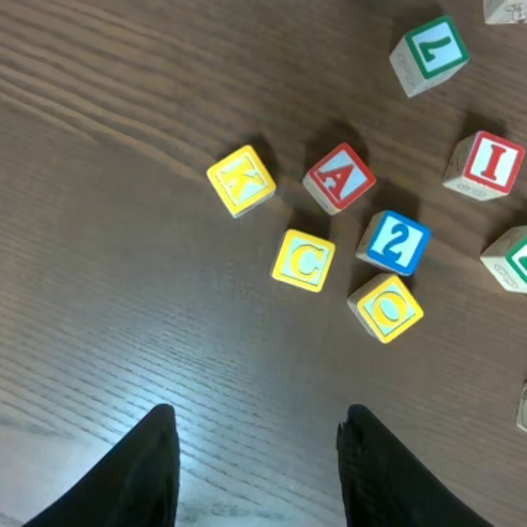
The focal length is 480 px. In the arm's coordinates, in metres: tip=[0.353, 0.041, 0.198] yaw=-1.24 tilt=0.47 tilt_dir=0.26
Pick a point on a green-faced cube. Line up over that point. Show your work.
Green-faced cube: pixel (526, 261)
Spot straight below the gripper: (241, 323)
Offset right in the image: about 0.164 m
Offset up in the image: about 0.040 m
Image right, in the arm's axes = (cos(yaw), sin(yaw)) = (cos(-1.24), sin(-1.24)) = (0.325, -0.946)
Image up, in the arm's axes = (-sin(yaw), cos(yaw)) = (0.946, 0.325)
Move = offset right * image right + offset up * image up = 0.164 * (0.325, -0.946) + 0.040 * (0.946, 0.325) = (0.091, -0.142) m
New position = tip + move = (0.353, 0.041) + (0.091, -0.142) = (0.444, -0.101) m
Length of the move = sqrt(0.091^2 + (-0.142)^2) = 0.169 m
Lined up already (within 0.02 m)? 0.169 >= 0.02, so no
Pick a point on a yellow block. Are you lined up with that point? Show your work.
Yellow block: pixel (240, 177)
Spot straight below the gripper: (241, 323)
Offset right in the image: about -0.002 m
Offset up in the image: about 0.086 m
Image right, in the arm's axes = (cos(yaw), sin(yaw)) = (cos(-1.24), sin(-1.24)) = (0.325, -0.946)
Image up, in the arm's axes = (-sin(yaw), cos(yaw)) = (0.946, 0.325)
Move = offset right * image right + offset up * image up = -0.002 * (0.325, -0.946) + 0.086 * (0.946, 0.325) = (0.081, 0.030) m
New position = tip + move = (0.353, 0.041) + (0.081, 0.030) = (0.434, 0.071) m
Length of the move = sqrt(0.081^2 + 0.030^2) = 0.086 m
Lined up (within 0.02 m)? 0.086 >= 0.02, so no
